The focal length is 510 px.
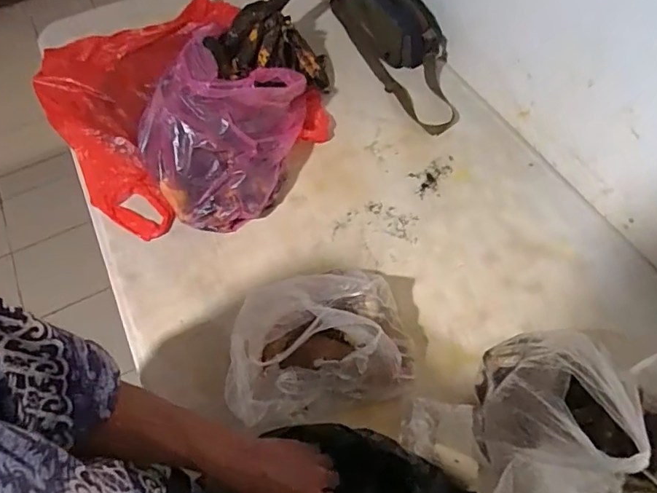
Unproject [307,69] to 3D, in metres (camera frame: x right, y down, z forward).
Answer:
(-0.042, -0.344, 0.969)

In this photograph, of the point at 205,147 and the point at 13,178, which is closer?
the point at 205,147

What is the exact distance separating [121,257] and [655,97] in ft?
2.59

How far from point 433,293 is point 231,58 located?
51.6 cm

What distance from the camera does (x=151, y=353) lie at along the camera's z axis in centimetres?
71.6

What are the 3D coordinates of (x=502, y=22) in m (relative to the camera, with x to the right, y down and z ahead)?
(0.318, -0.412, 0.933)

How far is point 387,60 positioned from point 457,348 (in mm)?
565

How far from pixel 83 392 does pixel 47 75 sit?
0.71 m

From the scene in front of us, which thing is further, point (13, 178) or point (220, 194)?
point (13, 178)

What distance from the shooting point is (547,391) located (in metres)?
0.52

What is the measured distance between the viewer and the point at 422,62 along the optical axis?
0.95 m

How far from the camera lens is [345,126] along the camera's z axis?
3.103 ft

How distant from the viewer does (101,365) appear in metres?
0.43

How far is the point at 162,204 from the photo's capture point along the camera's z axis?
0.83 meters

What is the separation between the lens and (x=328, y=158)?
909 millimetres

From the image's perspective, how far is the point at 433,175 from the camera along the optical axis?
0.89 metres

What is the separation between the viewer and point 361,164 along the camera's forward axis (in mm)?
911

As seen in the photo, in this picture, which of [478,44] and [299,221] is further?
[478,44]

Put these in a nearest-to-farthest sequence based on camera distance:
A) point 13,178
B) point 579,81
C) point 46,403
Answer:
1. point 46,403
2. point 579,81
3. point 13,178

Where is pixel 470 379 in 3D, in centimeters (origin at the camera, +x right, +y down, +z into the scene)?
(19.6, 18.3, 71.8)

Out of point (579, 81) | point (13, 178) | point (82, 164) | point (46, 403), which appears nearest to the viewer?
point (46, 403)

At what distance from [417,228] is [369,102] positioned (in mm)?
287

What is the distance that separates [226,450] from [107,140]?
1.893 ft
